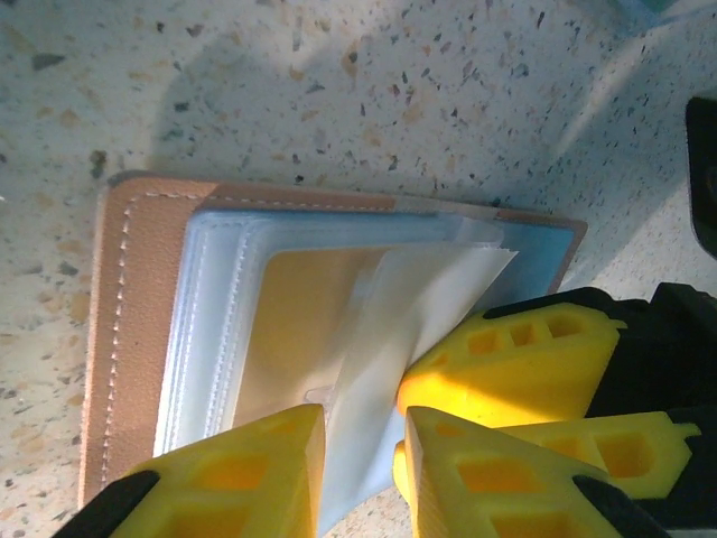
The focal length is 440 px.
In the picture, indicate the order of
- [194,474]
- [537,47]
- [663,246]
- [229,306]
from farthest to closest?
[663,246], [537,47], [229,306], [194,474]

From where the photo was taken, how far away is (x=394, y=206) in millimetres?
105

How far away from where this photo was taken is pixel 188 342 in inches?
3.37

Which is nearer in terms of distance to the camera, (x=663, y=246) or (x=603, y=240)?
(x=603, y=240)

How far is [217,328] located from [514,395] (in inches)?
3.36

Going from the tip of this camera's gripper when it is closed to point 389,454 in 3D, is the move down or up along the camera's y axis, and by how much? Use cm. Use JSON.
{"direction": "down", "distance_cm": 2.9}

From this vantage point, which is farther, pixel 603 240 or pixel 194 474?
pixel 603 240

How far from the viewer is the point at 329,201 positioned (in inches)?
3.64

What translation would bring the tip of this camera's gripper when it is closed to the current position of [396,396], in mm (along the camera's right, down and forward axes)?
(10, 5, 41)

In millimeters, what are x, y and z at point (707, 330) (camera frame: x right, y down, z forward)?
(91, 16, 112)

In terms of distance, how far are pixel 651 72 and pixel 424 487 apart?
0.16 meters

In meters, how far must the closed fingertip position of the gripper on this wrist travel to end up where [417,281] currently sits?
0.04

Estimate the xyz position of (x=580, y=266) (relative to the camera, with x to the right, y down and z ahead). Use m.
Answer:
(0.098, -0.001, 0.192)

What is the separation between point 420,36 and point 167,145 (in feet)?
0.18

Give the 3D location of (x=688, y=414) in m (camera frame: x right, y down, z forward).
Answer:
(0.071, 0.031, 0.092)

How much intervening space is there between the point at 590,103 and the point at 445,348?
0.296 ft

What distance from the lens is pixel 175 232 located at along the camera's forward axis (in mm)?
76

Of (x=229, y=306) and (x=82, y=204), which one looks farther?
(x=229, y=306)

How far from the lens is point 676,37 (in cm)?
15.0

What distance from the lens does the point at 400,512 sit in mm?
198

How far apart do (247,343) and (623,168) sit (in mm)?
162

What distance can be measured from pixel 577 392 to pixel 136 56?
130 millimetres

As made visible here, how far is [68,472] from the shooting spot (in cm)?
8.6

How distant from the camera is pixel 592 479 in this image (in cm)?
6.1

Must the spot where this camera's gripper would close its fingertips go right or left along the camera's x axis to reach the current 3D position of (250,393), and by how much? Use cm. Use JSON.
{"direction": "left", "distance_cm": 2.6}

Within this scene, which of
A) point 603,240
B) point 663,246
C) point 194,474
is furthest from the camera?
point 663,246

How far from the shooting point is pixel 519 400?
12.5 centimetres
